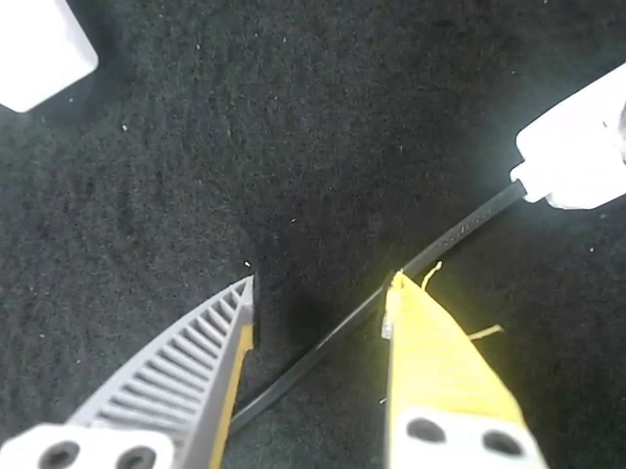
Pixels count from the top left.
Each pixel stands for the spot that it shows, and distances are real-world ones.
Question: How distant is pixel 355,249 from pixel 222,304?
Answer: About 49 mm.

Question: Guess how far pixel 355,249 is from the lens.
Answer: About 141 mm.

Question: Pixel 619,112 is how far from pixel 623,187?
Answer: About 21 mm.

